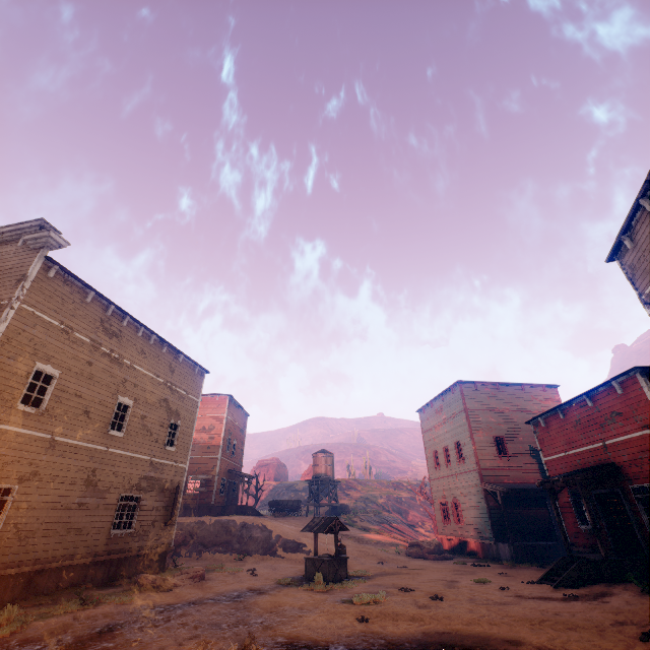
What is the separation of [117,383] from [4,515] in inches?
234

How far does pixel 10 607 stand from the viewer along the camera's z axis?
8594 mm

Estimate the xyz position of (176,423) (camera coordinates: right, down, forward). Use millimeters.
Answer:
(-8720, 5744, 19047)

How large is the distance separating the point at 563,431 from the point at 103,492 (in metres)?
21.8

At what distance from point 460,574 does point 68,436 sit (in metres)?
17.8

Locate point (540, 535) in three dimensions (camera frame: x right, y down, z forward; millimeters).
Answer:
(13323, 13009, 20062)

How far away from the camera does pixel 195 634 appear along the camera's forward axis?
25.6 feet

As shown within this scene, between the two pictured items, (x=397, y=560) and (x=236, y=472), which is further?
(x=236, y=472)

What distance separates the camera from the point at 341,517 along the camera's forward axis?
110 feet

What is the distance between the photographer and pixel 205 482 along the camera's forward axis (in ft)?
99.2

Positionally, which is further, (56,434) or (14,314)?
(56,434)

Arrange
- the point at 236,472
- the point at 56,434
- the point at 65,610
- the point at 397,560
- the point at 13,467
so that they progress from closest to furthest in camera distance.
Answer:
the point at 65,610 → the point at 13,467 → the point at 56,434 → the point at 397,560 → the point at 236,472

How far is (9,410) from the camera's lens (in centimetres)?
1090

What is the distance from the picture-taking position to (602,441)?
45.9 feet

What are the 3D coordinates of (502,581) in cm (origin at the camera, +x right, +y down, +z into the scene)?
(713, 1032, 1308)

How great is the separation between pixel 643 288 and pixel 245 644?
51.2 ft

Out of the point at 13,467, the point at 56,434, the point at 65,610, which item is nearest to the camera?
the point at 65,610

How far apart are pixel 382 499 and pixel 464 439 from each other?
92.3ft

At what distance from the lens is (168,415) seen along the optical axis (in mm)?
18422

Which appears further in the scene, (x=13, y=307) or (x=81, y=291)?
(x=81, y=291)

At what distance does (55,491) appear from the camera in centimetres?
1204

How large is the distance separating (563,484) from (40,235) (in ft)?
76.6

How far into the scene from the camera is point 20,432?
1116 cm
